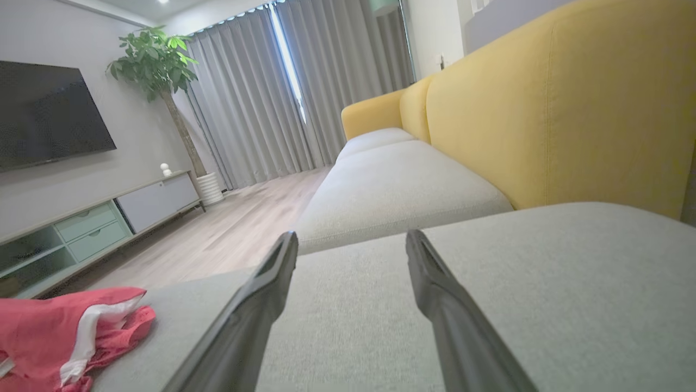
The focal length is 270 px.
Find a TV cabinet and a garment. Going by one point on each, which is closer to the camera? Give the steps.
TV cabinet: at (93, 223), depth ≈ 183.6 cm
Garment: at (66, 332), depth ≈ 31.5 cm
Compare the depths: 31.5 < 183.6
Closer to the camera: garment
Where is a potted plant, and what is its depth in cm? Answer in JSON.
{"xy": [158, 71], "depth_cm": 273.5}
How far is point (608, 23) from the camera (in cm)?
41.9
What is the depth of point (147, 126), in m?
2.875
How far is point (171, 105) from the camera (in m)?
2.964
